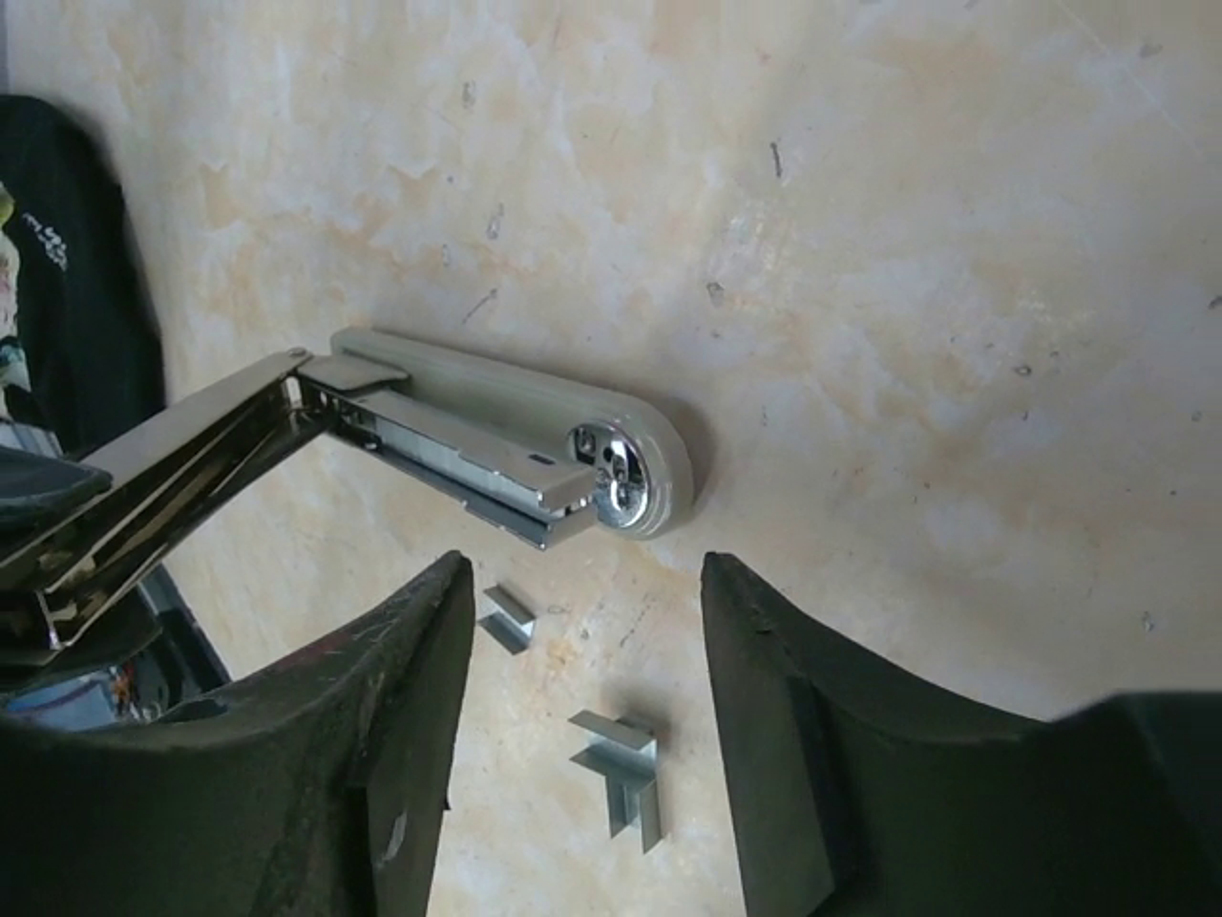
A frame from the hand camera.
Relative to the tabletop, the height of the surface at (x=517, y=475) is 0.039 metres.
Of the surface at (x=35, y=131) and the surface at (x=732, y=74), the surface at (x=35, y=131) is higher.
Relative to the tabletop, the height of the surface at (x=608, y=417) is 0.019 metres.
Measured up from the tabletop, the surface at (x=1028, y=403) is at 0.000 metres.
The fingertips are 0.046 metres off the tabletop.
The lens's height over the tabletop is 0.151 metres.
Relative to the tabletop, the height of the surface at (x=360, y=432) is 0.034 metres.
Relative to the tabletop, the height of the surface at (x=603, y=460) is 0.022 metres.
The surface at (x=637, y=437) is 0.019 metres above the tabletop.
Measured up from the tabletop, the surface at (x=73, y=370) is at 0.022 metres.
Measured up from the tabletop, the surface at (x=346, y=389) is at 0.035 metres.
